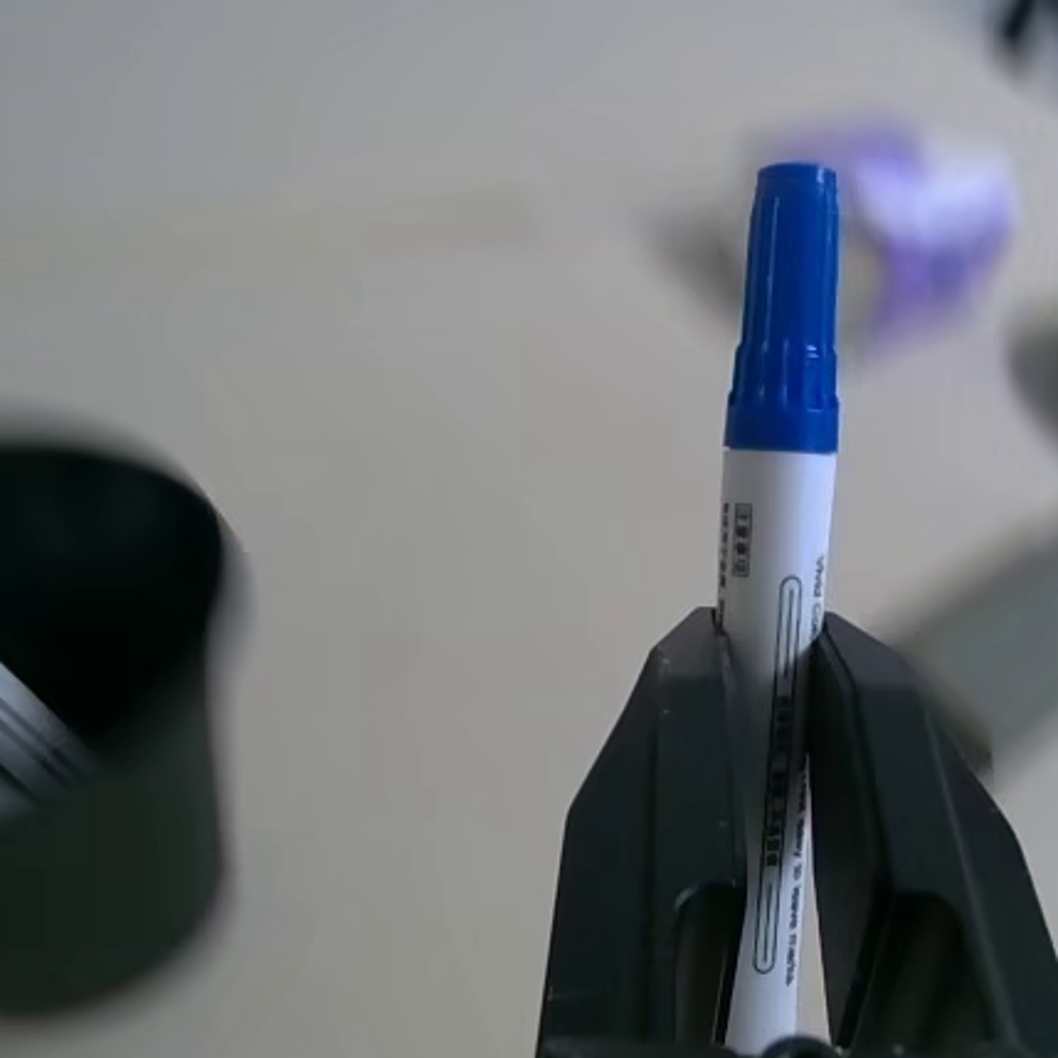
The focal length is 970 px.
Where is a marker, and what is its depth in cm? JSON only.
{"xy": [780, 467], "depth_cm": 11.1}
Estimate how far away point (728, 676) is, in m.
0.109
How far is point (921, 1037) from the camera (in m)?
0.084
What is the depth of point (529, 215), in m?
0.463
